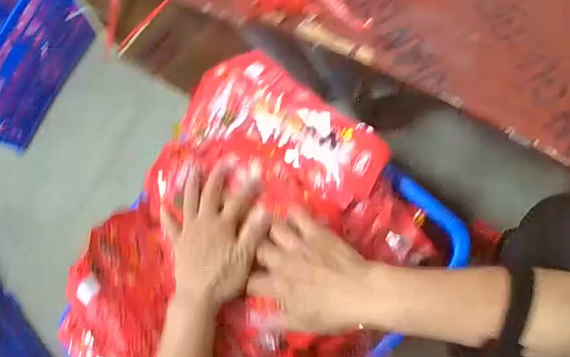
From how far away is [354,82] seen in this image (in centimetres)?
75.0

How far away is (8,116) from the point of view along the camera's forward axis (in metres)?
1.135

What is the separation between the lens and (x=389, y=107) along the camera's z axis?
782 millimetres

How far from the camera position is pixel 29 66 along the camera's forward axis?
43.48 inches

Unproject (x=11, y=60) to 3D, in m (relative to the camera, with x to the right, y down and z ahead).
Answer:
(-0.892, -0.360, 1.048)

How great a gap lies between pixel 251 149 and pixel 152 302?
20.7cm

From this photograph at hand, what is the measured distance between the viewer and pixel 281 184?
450mm

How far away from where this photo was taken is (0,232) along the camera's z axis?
4.021 ft

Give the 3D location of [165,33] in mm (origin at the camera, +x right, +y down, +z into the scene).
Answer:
(-253, -296, 779)

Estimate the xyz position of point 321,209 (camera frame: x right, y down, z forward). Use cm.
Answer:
(3.9, 3.3, 43.9)

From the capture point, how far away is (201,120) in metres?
0.516

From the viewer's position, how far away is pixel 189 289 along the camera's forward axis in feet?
1.191

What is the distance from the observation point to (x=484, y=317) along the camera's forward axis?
0.253 m
